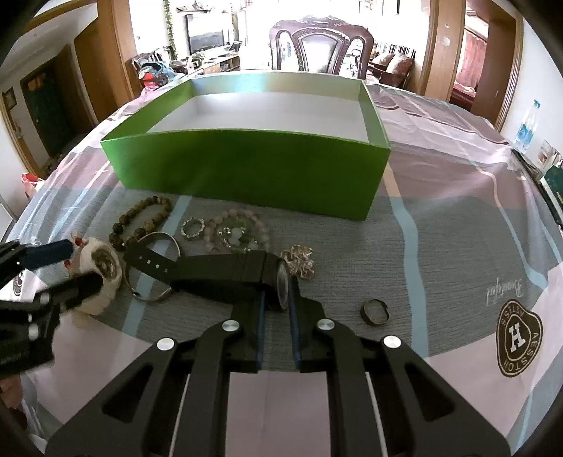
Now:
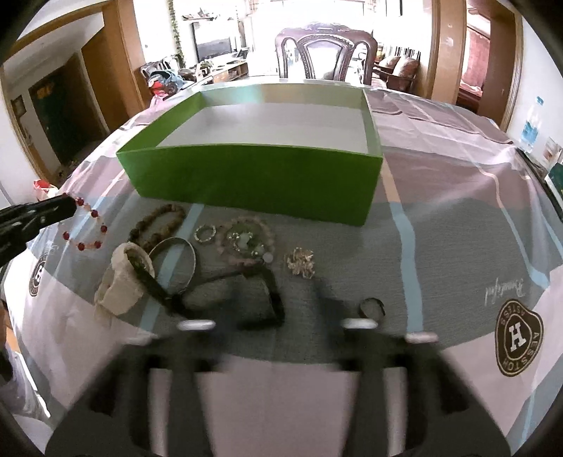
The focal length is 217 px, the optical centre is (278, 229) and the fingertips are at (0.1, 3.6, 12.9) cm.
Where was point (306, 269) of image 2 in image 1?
[304, 268]
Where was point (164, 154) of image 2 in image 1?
[151, 140]
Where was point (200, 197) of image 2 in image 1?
[188, 188]
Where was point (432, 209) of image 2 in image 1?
[433, 206]
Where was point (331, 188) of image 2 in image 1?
[332, 181]
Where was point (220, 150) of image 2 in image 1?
[212, 136]
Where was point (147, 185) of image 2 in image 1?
[132, 175]
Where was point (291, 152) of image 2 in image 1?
[289, 139]
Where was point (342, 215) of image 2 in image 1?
[343, 209]
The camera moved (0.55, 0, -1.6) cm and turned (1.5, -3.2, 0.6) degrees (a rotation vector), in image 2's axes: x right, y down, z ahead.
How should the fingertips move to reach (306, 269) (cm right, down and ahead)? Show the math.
Same point in image 1: (304, 268)
Lens distortion: small
Without the rotation = (304, 268) rotated by (-1.5, 3.2, -0.6) degrees = (317, 274)
Disparity in x = 317 - 306 = 11 px
Pixels from centre = 317 - 278 = 39 px
Depth = (focal length * move right - pixels from centre * move ahead) / disparity = (217 * 0.55 - 39 * (-1.6)) / 11 = (119.35 - (-62.4)) / 11 = 181.75 / 11 = 16.5 cm
Right of the camera = (x - centre x) * depth / focal length = (306 - 278) * 16.5 / 217 = 2.1 cm
Down from the camera = (y - centre y) * depth / focal length = (269 - 229) * 16.5 / 217 = 3.0 cm
Offset = (right, down, depth) - fingertips = (2.1, 3.0, 16.5) - (0.1, 3.6, 12.9) = (2.0, -0.6, 3.6) cm
Between the fingers? no
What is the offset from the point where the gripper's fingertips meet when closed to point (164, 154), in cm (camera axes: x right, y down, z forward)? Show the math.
Same point in image 1: (151, 140)
Lens distortion: too large to triangulate
Depth ≈ 17.6 cm
Right of the camera ≈ -10.7 cm
Down from the camera ≈ -7.1 cm
Offset = (right, down, depth) - fingertips = (-10.7, -7.1, 17.6) - (0.1, 3.6, 12.9) = (-10.8, -10.7, 4.7) cm
Between the fingers? no
